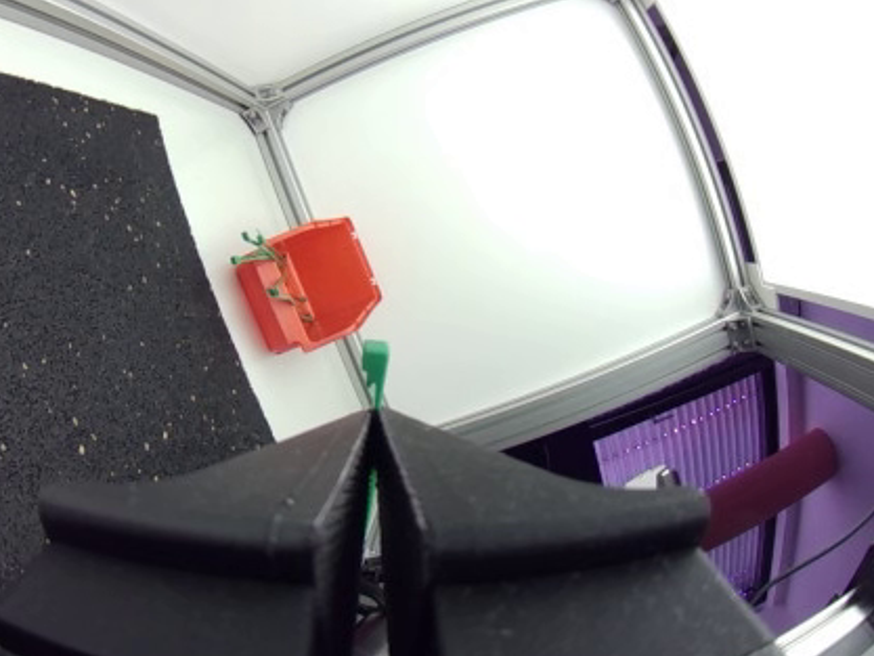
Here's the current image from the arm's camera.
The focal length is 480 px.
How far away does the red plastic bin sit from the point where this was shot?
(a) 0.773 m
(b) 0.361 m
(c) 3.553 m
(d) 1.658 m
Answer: a
